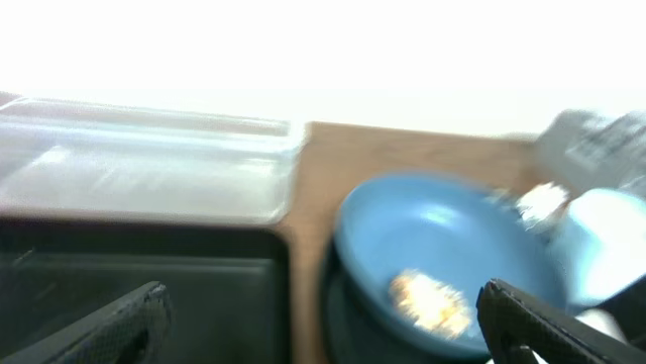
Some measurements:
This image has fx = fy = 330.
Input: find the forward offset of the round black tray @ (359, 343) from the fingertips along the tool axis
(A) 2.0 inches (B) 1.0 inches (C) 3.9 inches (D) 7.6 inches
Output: (C) 3.9 inches
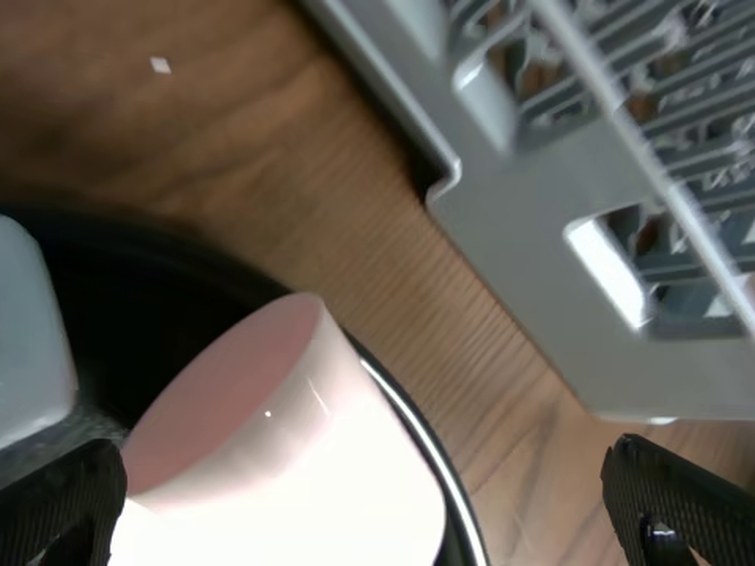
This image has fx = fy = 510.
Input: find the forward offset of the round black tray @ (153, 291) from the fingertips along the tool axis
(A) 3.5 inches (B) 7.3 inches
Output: (A) 3.5 inches
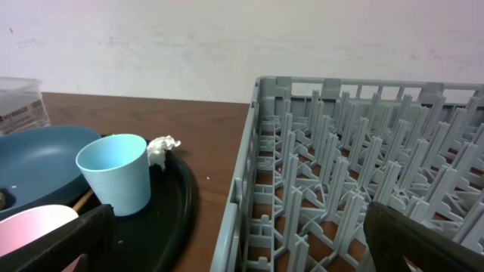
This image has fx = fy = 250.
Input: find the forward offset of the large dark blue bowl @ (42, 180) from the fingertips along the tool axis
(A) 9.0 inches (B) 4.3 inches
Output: (A) 9.0 inches
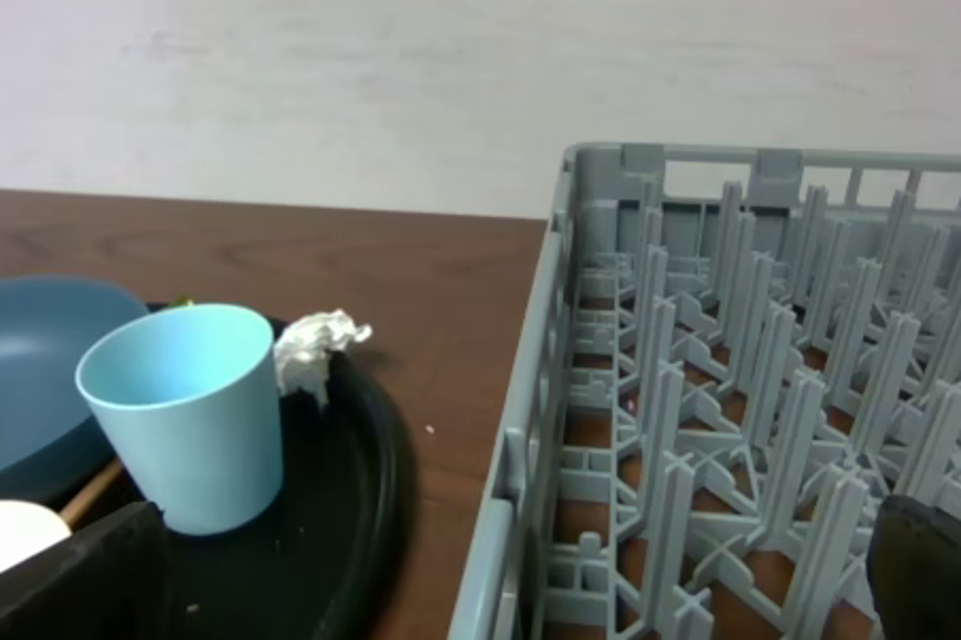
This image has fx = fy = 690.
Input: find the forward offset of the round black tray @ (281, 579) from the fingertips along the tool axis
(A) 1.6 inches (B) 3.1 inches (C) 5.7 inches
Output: (C) 5.7 inches
